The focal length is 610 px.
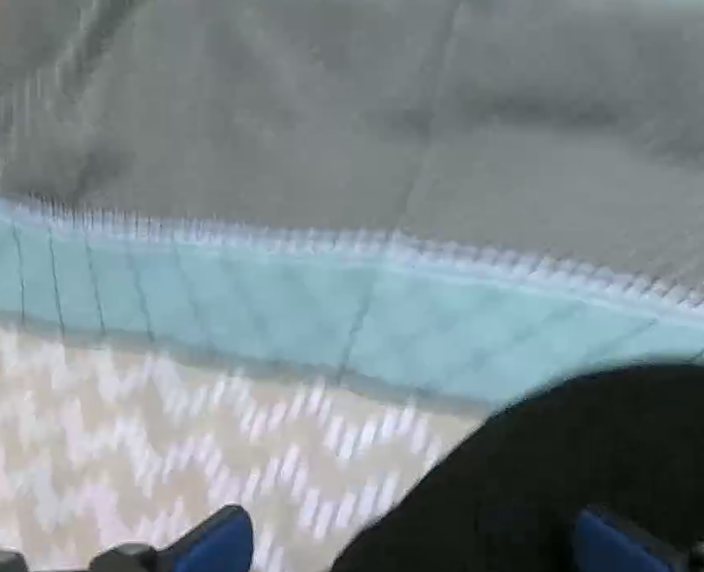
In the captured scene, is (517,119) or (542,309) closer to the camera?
(542,309)

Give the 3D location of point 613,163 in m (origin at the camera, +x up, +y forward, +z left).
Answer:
(0.072, 0.315, -0.144)

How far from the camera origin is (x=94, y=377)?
248 millimetres

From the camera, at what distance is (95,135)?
0.391 m

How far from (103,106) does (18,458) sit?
0.874 ft

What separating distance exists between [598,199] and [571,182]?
19 mm

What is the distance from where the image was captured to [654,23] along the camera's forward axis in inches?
12.65

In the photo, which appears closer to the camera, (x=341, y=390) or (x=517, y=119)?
(x=341, y=390)

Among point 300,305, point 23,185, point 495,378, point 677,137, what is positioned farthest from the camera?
point 23,185

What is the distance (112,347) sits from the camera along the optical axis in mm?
260

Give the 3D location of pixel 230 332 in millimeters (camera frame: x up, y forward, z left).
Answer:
(-19, 257, 52)

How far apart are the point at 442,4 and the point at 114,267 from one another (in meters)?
0.258

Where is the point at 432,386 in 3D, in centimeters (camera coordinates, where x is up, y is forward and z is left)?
(-3.7, 22.0, -3.0)

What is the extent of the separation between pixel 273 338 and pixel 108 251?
5.14 inches

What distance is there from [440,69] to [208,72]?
0.522 ft

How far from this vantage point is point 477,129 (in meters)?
0.348

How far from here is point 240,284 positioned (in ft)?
0.916

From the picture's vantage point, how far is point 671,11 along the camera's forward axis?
0.316 m

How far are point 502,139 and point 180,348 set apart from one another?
0.210 metres

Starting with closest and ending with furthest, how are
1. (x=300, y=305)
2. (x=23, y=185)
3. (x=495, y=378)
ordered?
1. (x=495, y=378)
2. (x=300, y=305)
3. (x=23, y=185)

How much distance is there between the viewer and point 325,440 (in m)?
0.207

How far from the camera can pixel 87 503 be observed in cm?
19.7
